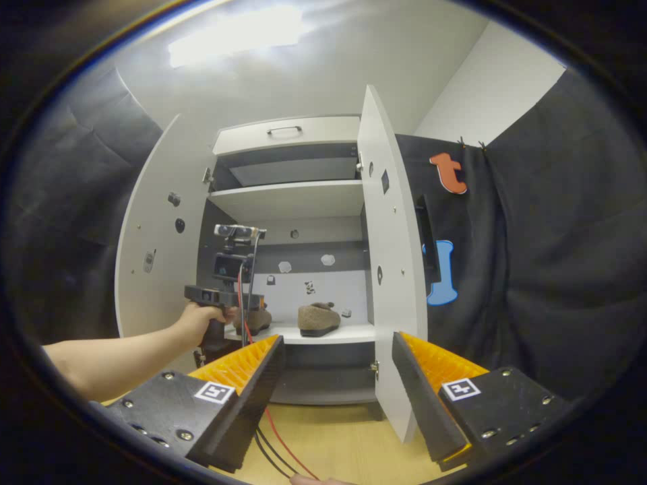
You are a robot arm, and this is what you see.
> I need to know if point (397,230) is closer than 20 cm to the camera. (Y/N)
N.
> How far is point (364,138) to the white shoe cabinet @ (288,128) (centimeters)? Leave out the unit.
29.0
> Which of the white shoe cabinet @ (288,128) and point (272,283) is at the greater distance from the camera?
point (272,283)
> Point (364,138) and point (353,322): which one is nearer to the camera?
point (364,138)
